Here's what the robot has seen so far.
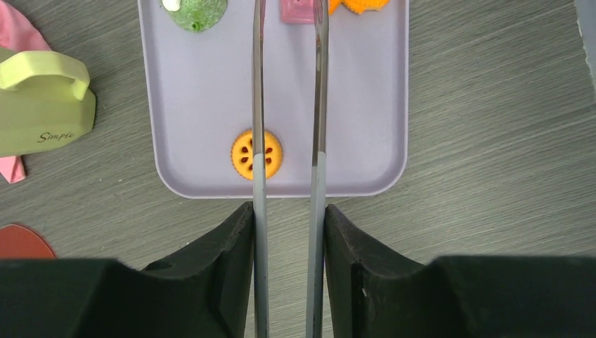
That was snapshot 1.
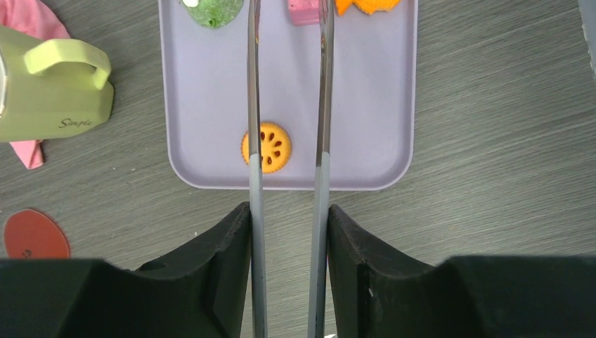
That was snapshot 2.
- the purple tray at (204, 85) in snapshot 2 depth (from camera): 284 mm
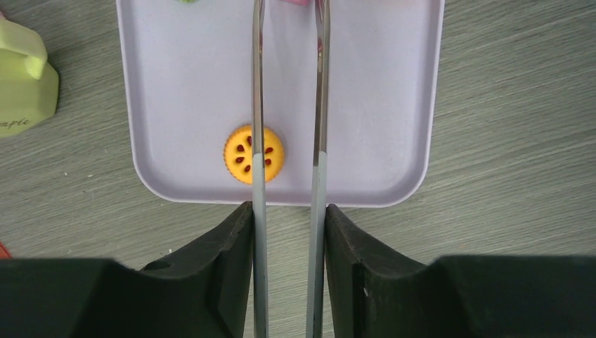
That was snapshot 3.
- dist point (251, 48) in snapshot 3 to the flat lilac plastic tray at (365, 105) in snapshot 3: 93 mm
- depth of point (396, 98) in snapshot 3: 221 mm
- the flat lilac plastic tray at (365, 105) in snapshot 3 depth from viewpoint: 223 mm
